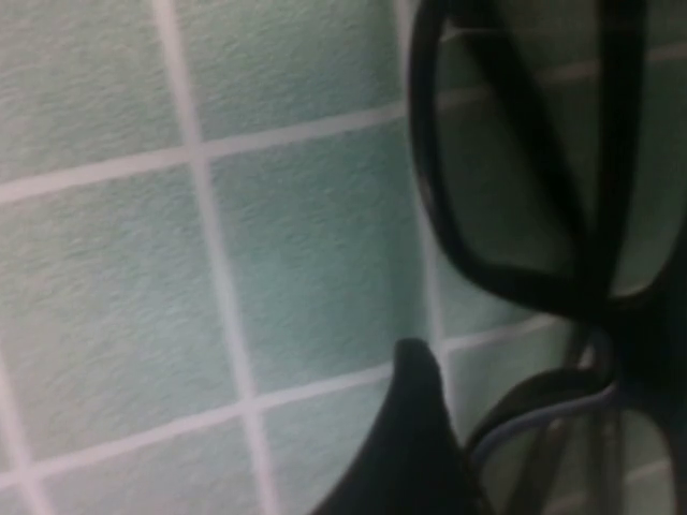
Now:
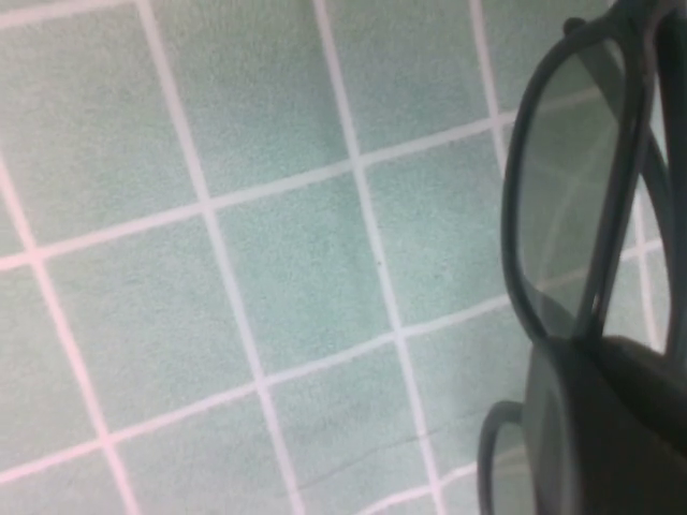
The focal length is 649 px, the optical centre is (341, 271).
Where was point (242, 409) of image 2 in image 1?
[226, 435]
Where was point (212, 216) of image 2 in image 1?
[199, 168]
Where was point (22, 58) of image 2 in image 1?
out of view
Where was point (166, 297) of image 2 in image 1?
[128, 280]
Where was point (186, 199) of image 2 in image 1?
[163, 140]
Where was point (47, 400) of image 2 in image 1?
out of view
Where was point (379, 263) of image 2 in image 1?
[428, 250]
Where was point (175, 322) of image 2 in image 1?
[139, 315]
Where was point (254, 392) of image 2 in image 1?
[245, 413]
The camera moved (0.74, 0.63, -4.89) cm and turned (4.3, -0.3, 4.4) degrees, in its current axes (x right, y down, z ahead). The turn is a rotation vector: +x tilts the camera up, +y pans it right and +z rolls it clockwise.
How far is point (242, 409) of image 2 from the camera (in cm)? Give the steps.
Match in image 1: (226, 435)
Lens distortion: small
Without the rotation = (226, 435) rotated by (-4.3, 0.3, -4.4) degrees = (242, 496)
Parallax in y = 496 - 409 = 87 px
Pixels from centre = 496 - 271 = 225 px
Depth = (focal length · move down - pixels from centre · move ahead) / parallax = (649 · 0.63 - 225 · (-4.89)) / 87 = (408.87 - (-1100.25)) / 87 = 1509.12 / 87 = 17.3 cm
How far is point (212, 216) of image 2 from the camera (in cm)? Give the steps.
Match in image 1: (199, 168)
Lens distortion: small
Without the rotation = (199, 168) rotated by (-4.3, 0.3, -4.4) degrees = (198, 228)
Parallax in x = 198 - 212 = -14 px
Pixels from centre = 198 - 341 = -143 px
Depth = (focal length · move right - pixels from centre · move ahead) / parallax = (649 · 0.74 - (-143) · (-4.89)) / (-14) = (480.26 - 699.27) / (-14) = -219.01 / (-14) = 15.6 cm
